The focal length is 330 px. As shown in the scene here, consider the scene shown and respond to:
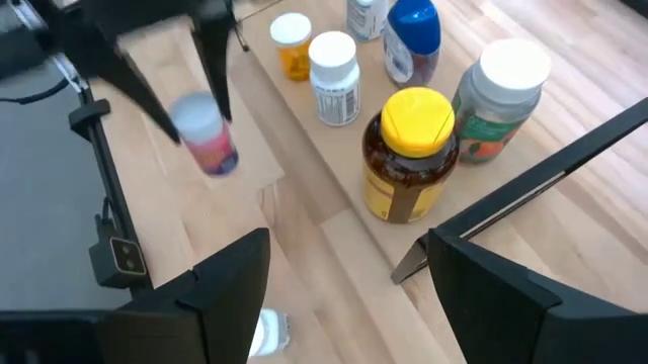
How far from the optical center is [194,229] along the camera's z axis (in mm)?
395

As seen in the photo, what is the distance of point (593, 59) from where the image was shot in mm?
425

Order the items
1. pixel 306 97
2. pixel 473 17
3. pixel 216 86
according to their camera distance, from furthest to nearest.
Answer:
pixel 473 17, pixel 306 97, pixel 216 86

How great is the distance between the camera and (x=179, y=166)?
17.01 inches

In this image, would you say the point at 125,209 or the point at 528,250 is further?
the point at 125,209

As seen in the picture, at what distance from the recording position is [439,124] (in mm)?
211

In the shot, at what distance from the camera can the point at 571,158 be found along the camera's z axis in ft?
0.63

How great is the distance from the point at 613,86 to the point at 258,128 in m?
0.45

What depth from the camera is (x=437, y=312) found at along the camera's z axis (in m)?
0.33

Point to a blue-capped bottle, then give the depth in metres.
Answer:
(413, 38), 0.314 metres

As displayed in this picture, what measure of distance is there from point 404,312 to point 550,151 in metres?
0.25

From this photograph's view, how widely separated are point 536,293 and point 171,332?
0.218 ft

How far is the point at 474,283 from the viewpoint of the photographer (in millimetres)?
80

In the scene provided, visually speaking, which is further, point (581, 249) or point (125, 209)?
point (125, 209)

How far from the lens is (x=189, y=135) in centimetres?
24.7

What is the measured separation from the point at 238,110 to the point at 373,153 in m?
0.28

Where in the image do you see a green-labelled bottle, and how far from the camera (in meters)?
[502, 101], 0.251 meters

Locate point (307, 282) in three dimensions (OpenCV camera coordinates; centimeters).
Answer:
(-1.6, 10.4, 35.6)

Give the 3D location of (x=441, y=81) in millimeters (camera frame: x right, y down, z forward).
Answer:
(144, -126, 395)
